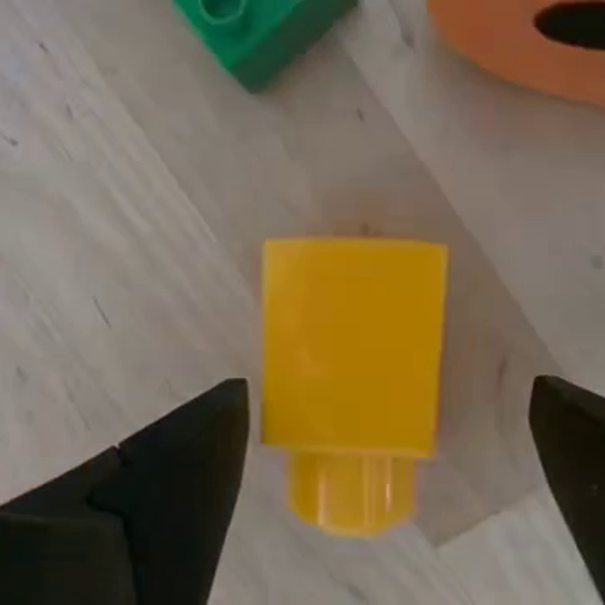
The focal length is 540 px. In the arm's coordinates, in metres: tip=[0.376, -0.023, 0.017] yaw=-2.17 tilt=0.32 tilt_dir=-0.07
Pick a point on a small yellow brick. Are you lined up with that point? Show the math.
Small yellow brick: pixel (353, 363)
Where the gripper would land: (386, 397)
Error right in the image ≈ -0.005 m
Error up in the image ≈ 0.009 m
Image right, in the arm's axes = (cos(yaw), sin(yaw)) = (cos(-2.17), sin(-2.17)) = (-0.564, -0.826)
Image up, in the arm's axes = (-sin(yaw), cos(yaw)) = (0.826, -0.564)
Move = error right × image right + error up × image up = -0.005 × (-0.564, -0.826) + 0.009 × (0.826, -0.564) = (0.010, -0.001) m
New position = tip + move = (0.376, -0.023) + (0.010, -0.001) = (0.386, -0.024) m
Distance to move = √(0.010² + (-0.001)²) = 0.010 m
Lined up (within 0.02 m)? 0.010 < 0.02, so yes
